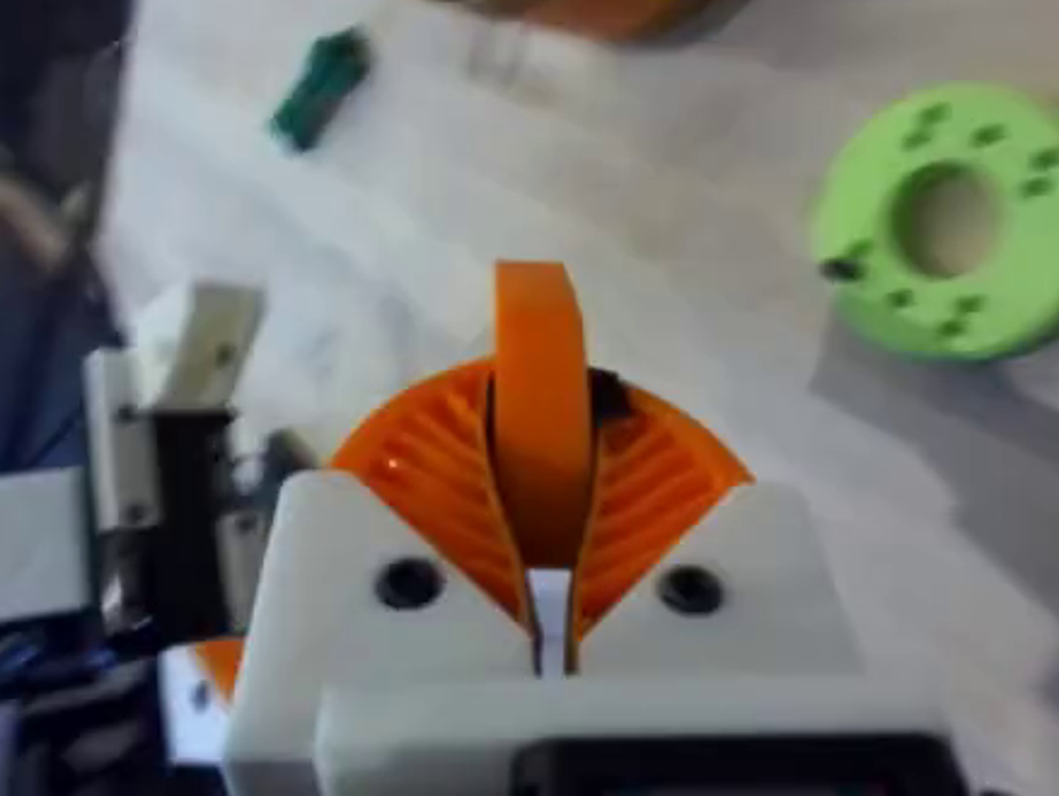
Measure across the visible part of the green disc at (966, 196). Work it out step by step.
Actual span ≈ 8.3 cm
Endpoints: (949, 356), (979, 87)
Span in the image = √((979 − 949)² + (356 − 87)²) = 271 px
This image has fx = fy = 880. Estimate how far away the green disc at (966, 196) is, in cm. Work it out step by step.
Depth = focal length × actual span ÷ span in the image = 880 × 8.3 ÷ 271 = 27.0 cm
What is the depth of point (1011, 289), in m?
0.26
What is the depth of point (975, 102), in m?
0.27
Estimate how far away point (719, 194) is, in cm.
36.3
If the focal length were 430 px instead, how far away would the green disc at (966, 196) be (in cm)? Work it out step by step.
Depth = focal length × actual span ÷ span in the image = 430 × 8.3 ÷ 271 = 13.2 cm
